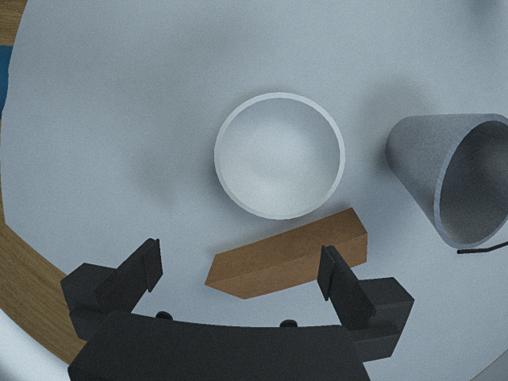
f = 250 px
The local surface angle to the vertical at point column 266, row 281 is 57°.
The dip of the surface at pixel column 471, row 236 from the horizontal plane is 82°.
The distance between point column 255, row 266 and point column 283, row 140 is 0.083 m.
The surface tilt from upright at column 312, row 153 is 72°.
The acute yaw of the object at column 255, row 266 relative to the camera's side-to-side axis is 24°.
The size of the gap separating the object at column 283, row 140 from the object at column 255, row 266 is 0.019 m.
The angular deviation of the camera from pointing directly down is 22°.
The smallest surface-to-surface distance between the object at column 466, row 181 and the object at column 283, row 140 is 0.032 m.
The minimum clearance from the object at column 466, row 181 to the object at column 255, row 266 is 0.034 m.
